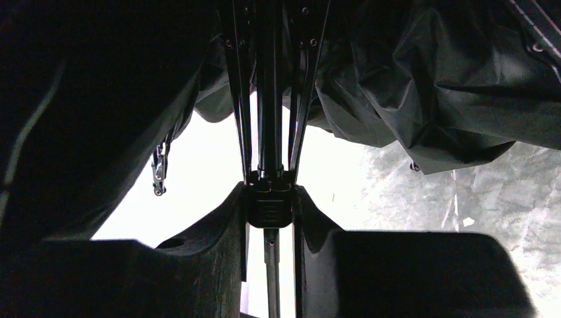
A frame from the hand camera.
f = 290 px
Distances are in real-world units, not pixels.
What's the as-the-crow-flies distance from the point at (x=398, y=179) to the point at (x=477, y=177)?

7.8 centimetres

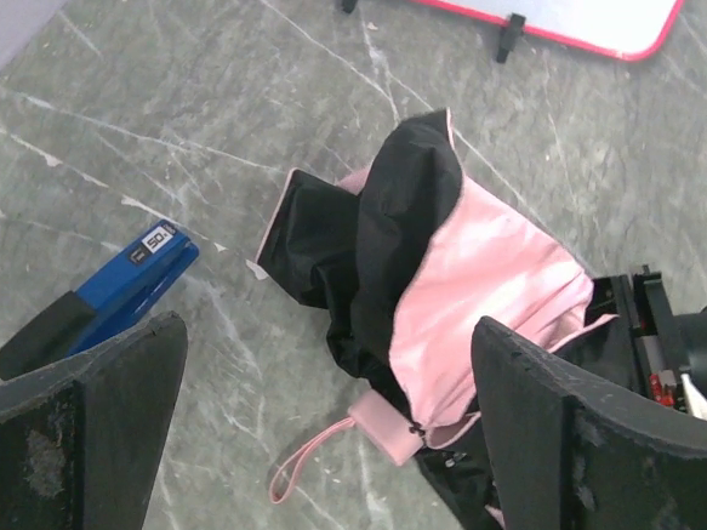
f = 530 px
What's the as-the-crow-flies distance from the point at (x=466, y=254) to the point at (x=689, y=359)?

12.6 centimetres

